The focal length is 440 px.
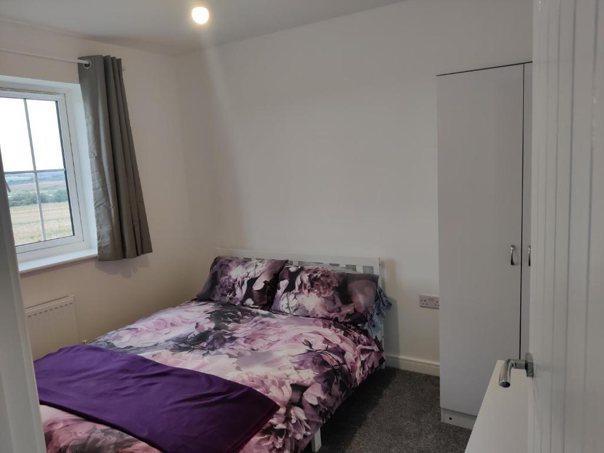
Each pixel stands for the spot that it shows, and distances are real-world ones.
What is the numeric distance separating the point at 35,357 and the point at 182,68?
8.15ft

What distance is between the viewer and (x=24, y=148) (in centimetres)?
302

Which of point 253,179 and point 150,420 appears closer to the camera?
point 150,420

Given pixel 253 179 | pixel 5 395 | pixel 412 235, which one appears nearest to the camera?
pixel 5 395

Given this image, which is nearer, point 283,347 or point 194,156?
point 283,347

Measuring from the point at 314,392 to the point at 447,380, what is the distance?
0.80m

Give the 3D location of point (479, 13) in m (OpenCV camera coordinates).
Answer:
(1.03, -1.24, 2.57)

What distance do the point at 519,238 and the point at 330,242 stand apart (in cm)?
142

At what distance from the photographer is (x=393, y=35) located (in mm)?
2863

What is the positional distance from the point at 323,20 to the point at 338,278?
1788 mm

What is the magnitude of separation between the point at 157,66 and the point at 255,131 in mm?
1022

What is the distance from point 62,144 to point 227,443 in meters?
2.55

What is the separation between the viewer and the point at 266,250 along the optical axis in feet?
11.8

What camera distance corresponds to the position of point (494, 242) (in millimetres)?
2232

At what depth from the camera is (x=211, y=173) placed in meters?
3.79

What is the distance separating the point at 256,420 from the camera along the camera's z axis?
1857mm

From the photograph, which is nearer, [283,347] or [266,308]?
[283,347]

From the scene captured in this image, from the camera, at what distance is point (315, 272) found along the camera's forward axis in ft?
10.1

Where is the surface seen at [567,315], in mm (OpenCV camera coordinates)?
(332, 111, 552)

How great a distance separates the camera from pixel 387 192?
9.92 ft

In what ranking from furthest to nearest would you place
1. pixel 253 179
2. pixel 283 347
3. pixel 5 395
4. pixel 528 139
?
pixel 253 179
pixel 283 347
pixel 528 139
pixel 5 395

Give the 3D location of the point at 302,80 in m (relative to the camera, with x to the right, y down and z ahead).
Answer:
(0.00, -1.07, 3.24)

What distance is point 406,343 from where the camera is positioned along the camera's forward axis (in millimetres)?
3119
